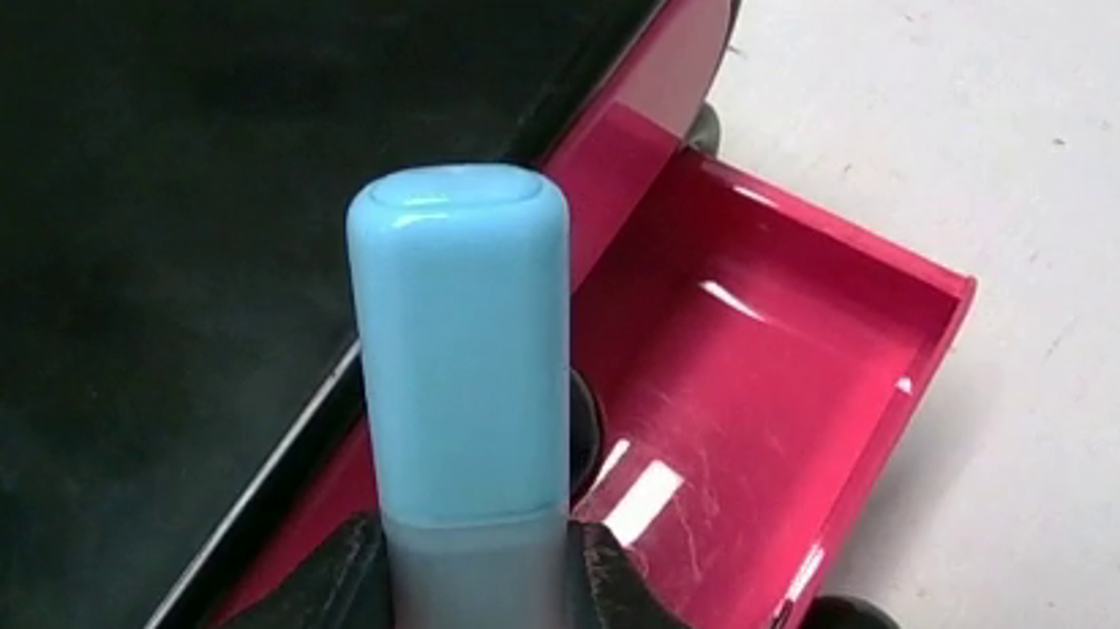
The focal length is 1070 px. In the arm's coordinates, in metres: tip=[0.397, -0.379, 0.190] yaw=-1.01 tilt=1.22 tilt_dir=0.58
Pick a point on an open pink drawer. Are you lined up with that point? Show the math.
Open pink drawer: at (867, 347)
Going straight down, the gripper lands at: (480, 544)
Gap right in the picture ≈ 0.079 m
Gap up in the picture ≈ 0.065 m
Picture right, in the arm's axes = (cos(yaw), sin(yaw)) = (cos(-1.01), sin(-1.01)) = (0.532, -0.847)
Picture up, in the arm's axes = (-sin(yaw), cos(yaw)) = (0.847, 0.532)
Move = gap right × picture right + gap up × picture up = 0.079 × (0.532, -0.847) + 0.065 × (0.847, 0.532) = (0.097, -0.032) m
New position = tip + move = (0.397, -0.379) + (0.097, -0.032) = (0.494, -0.411) m
Length of the move = √(0.097² + (-0.032)²) = 0.102 m
Lined up (within 0.02 m)? 0.102 ≥ 0.02, so no
